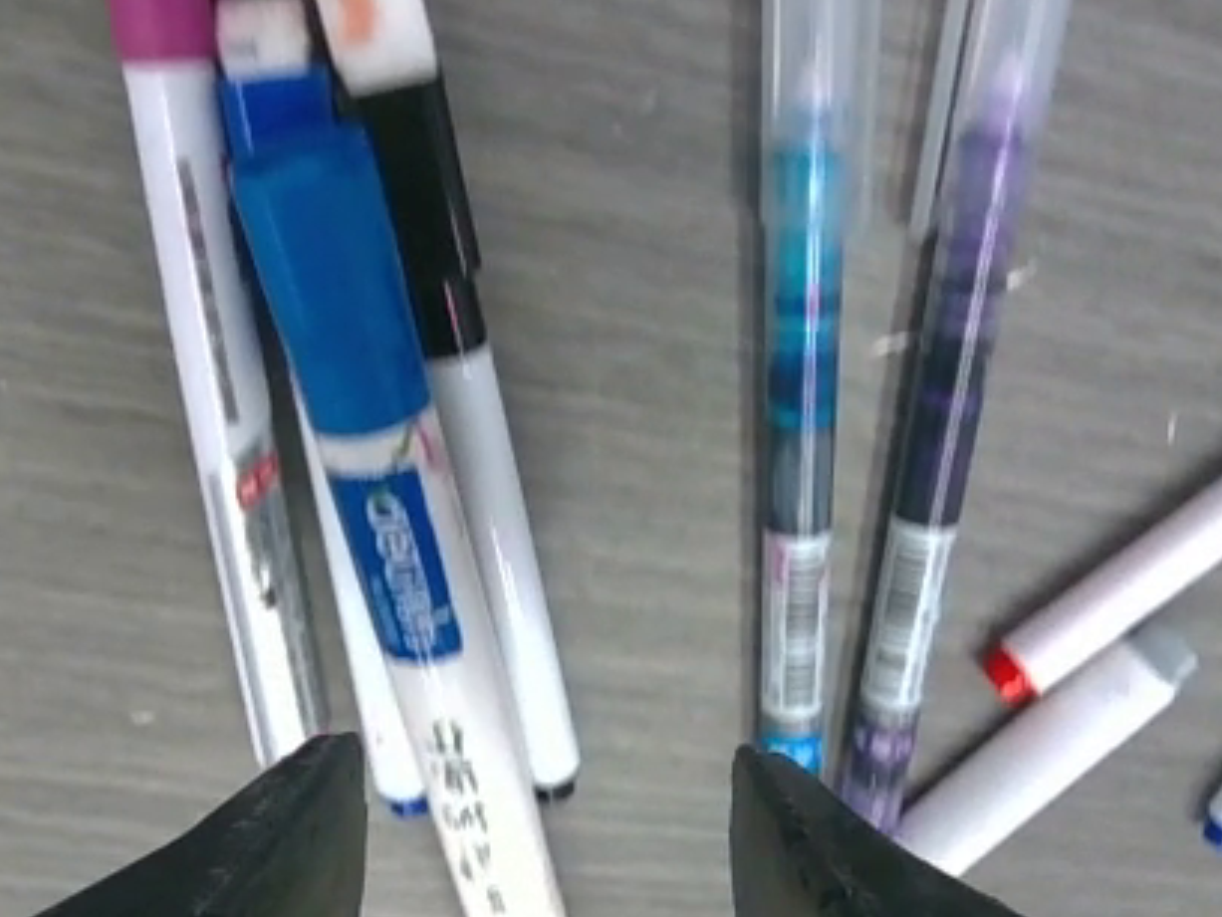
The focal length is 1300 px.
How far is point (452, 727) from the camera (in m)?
0.171
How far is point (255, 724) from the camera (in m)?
0.182
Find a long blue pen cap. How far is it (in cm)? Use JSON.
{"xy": [306, 186], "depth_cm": 13.1}
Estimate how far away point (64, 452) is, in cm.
16.7
